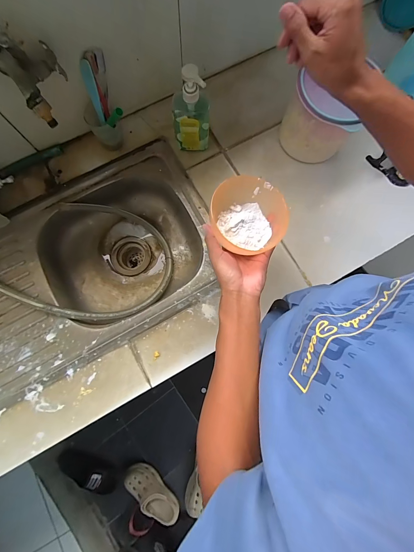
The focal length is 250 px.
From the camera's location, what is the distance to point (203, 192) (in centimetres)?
59.3

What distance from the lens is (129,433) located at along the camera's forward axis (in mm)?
1304

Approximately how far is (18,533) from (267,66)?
1.918 metres

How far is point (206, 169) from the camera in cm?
60.2

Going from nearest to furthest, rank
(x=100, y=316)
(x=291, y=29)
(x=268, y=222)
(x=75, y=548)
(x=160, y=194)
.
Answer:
(x=291, y=29), (x=268, y=222), (x=100, y=316), (x=160, y=194), (x=75, y=548)

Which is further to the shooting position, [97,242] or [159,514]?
[159,514]

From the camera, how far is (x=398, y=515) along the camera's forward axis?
0.139 metres

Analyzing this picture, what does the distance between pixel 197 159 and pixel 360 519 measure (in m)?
0.629

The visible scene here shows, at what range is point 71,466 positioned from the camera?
125.1cm

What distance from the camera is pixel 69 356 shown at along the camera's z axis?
1.766ft

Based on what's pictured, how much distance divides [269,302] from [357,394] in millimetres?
381

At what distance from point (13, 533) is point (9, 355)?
1.117 m

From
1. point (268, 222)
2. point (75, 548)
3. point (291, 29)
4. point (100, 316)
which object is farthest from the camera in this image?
point (75, 548)

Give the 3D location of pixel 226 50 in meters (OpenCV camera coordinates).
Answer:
(0.048, -0.588, 0.616)

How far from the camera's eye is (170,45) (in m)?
0.495

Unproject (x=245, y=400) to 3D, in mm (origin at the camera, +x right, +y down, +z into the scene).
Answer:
(47, 155, 340)

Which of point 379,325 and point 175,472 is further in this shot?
point 175,472

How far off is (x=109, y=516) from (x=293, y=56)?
5.959 ft

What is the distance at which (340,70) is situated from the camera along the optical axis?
28.9 centimetres

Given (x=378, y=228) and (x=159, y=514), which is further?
(x=159, y=514)

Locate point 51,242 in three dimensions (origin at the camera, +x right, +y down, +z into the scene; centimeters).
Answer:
(-40.6, -9.1, 63.5)

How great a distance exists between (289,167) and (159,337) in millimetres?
506

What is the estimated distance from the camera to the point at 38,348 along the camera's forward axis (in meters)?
0.539
